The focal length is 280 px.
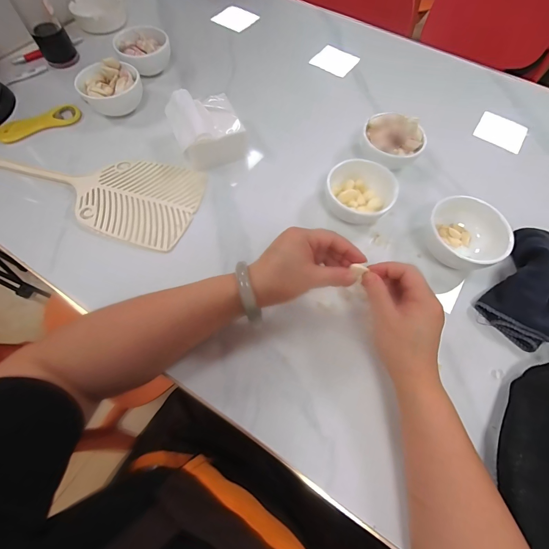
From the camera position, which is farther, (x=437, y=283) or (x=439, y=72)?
(x=439, y=72)

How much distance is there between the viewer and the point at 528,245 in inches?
14.03

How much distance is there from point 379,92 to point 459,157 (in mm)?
223

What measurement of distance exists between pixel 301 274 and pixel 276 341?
0.10 metres

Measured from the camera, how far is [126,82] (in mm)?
445

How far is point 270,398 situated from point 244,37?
0.71 m

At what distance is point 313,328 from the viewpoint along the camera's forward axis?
333 mm

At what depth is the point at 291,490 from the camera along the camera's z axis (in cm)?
42.1

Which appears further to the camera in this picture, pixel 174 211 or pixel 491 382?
pixel 174 211

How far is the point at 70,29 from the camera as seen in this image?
1.854ft

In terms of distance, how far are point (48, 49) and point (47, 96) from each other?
0.08 metres

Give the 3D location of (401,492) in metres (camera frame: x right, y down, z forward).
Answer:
(0.118, 0.204, 0.267)

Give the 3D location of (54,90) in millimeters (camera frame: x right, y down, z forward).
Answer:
(-429, -358, 542)

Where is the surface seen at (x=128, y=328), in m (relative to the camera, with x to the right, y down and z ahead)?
(-0.140, 0.051, 0.269)

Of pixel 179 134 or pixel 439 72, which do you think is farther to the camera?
pixel 439 72

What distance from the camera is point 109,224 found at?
392 mm

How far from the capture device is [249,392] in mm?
297

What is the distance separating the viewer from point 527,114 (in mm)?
508

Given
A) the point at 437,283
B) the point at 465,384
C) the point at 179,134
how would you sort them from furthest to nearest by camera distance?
1. the point at 179,134
2. the point at 437,283
3. the point at 465,384

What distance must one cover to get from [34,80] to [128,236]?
0.42 m

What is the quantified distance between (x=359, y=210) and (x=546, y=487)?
323 mm

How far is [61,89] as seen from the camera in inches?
21.56

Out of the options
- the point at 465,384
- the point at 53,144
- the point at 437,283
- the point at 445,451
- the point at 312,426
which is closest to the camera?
the point at 445,451
